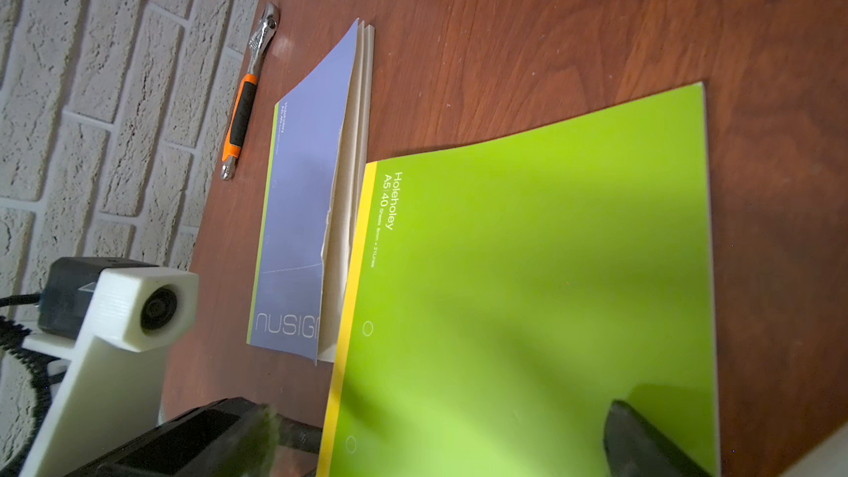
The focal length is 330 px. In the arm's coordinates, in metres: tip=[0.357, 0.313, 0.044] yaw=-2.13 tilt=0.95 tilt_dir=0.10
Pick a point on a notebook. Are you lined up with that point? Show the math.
Notebook: pixel (529, 304)
Spot straight below the gripper: (508, 402)
Gap right in the picture ≈ 0.010 m
Gap up in the picture ≈ 0.032 m
Picture right, in the arm's axes = (cos(yaw), sin(yaw)) = (cos(-2.13), sin(-2.13)) = (-0.531, -0.848)
Picture up, in the arm's axes = (-sin(yaw), cos(yaw)) = (0.848, -0.531)
Move = gap right × picture right + gap up × picture up = 0.010 × (-0.531, -0.848) + 0.032 × (0.848, -0.531) = (0.022, -0.025) m
Goal = tip + move = (0.357, 0.313) + (0.022, -0.025) = (0.379, 0.288) m
Distance to move = √(0.022² + (-0.025)²) = 0.033 m
Lined up (within 0.02 m)? 0.033 ≥ 0.02, so no
